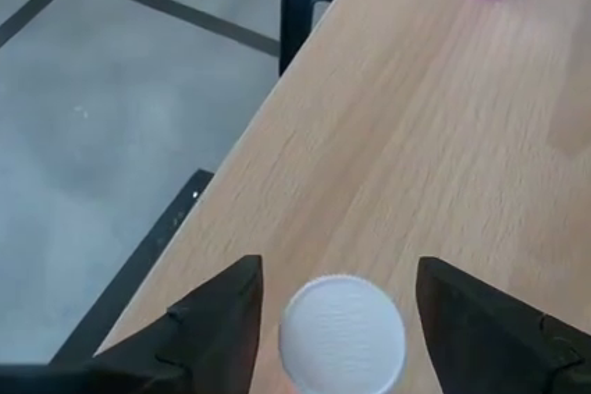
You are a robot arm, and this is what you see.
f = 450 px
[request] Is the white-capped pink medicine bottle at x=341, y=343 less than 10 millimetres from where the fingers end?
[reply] nope
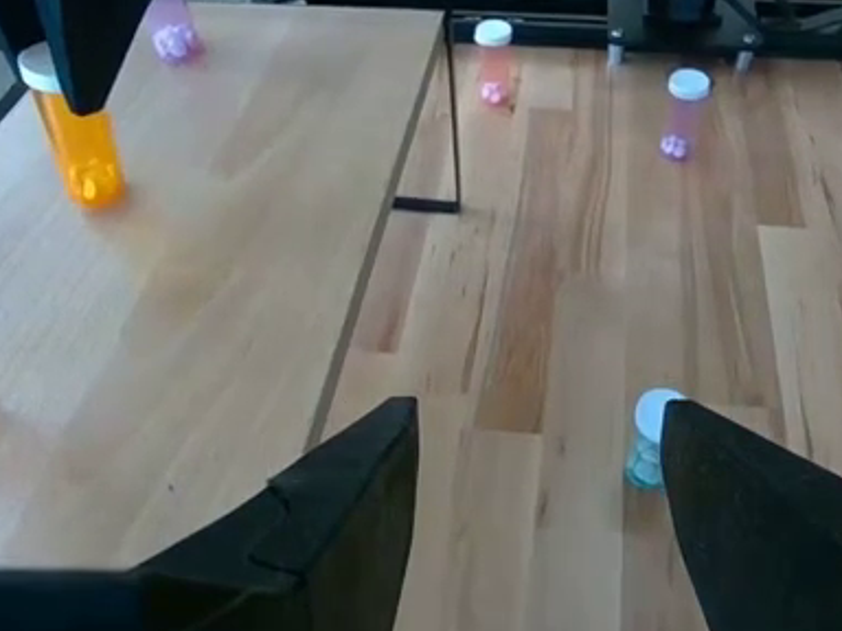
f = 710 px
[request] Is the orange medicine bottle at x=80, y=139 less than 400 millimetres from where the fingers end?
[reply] yep
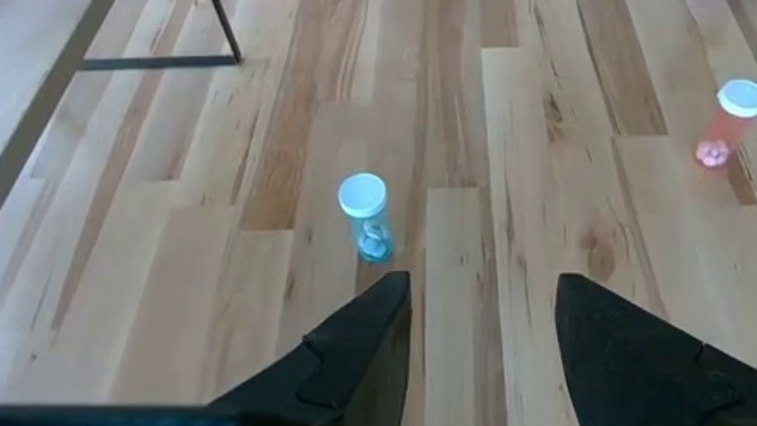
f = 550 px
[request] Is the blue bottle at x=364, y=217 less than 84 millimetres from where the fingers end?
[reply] nope
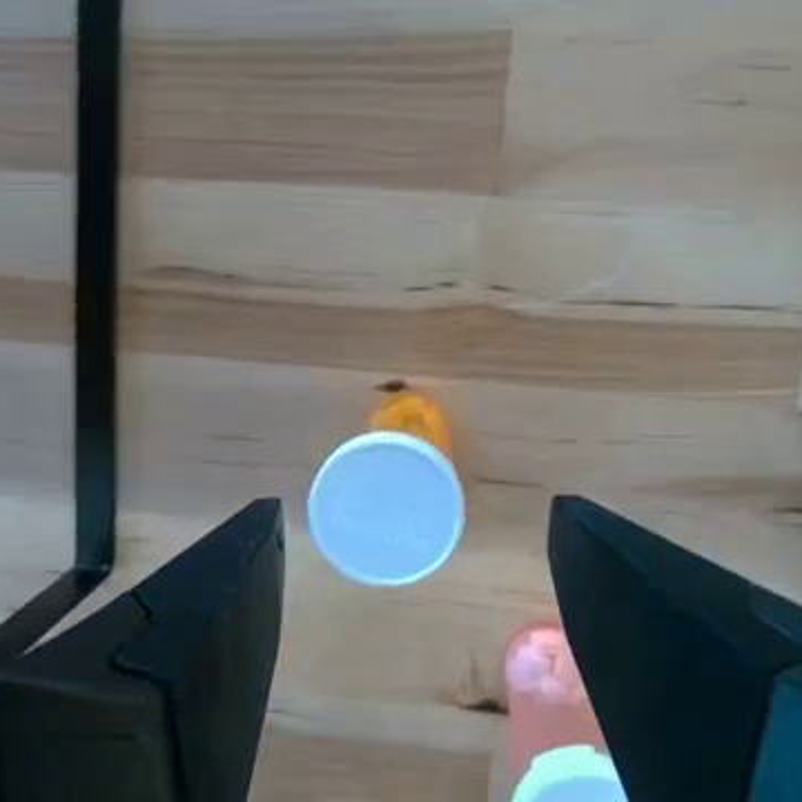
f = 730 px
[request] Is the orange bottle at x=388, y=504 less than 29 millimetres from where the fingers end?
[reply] yep
